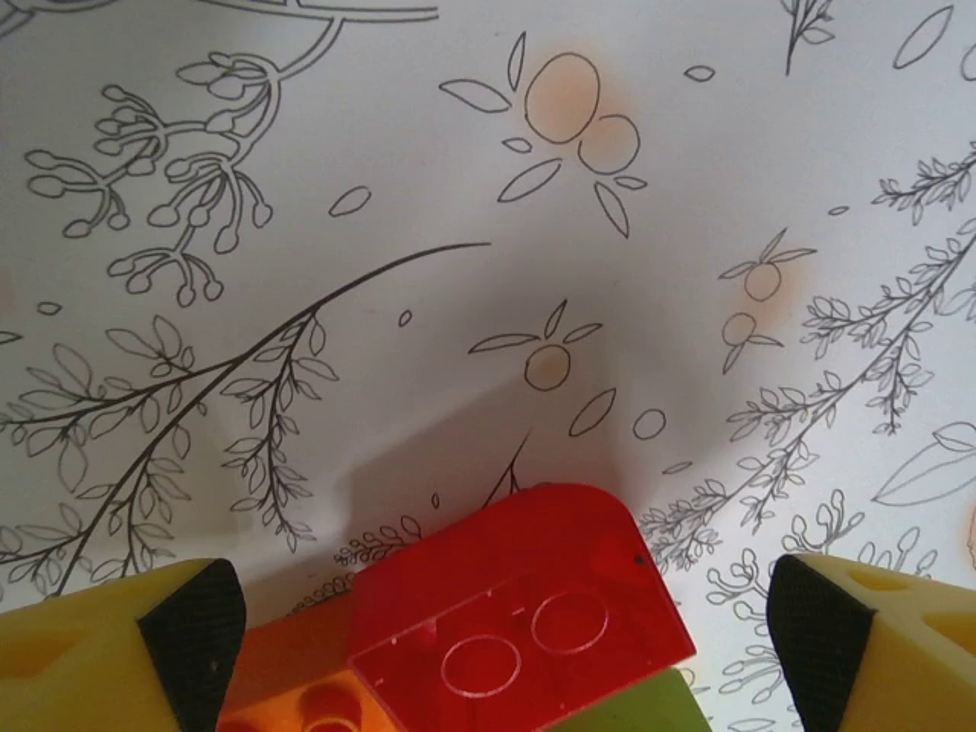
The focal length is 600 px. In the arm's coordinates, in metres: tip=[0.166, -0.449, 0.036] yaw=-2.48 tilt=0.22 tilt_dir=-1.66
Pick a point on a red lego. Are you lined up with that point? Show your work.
Red lego: at (519, 600)
Going straight down, the gripper lands at: (504, 584)
Offset right in the picture ≈ 0.002 m
Offset up in the picture ≈ 0.001 m
Picture right, in the arm's axes = (cos(yaw), sin(yaw)) = (cos(-2.48), sin(-2.48)) = (-0.789, -0.614)
Picture up, in the arm's axes = (-sin(yaw), cos(yaw)) = (0.614, -0.789)
Move = offset right × picture right + offset up × picture up = 0.002 × (-0.789, -0.614) + 0.001 × (0.614, -0.789) = (-0.001, -0.002) m
Goal = tip + move = (0.166, -0.449) + (-0.001, -0.002) = (0.165, -0.451) m
Distance to move = √((-0.001)² + (-0.002)²) = 0.002 m
Lined up (within 0.02 m)? 0.002 < 0.02, so yes
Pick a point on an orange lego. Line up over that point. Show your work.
Orange lego: at (293, 706)
Going straight down, the gripper lands at: (504, 584)
Offset right in the picture ≈ -0.035 m
Offset up in the picture ≈ -0.019 m
Picture right, in the arm's axes = (cos(yaw), sin(yaw)) = (cos(-2.48), sin(-2.48)) = (-0.789, -0.614)
Picture up, in the arm's axes = (-sin(yaw), cos(yaw)) = (0.614, -0.789)
Move = offset right × picture right + offset up × picture up = -0.035 × (-0.789, -0.614) + (-0.019) × (0.614, -0.789) = (0.016, 0.036) m
Goal = tip + move = (0.166, -0.449) + (0.016, 0.036) = (0.182, -0.413) m
Distance to move = √(0.016² + 0.036²) = 0.039 m
Lined up before the move (within 0.02 m)? 0.039 ≥ 0.02, so no
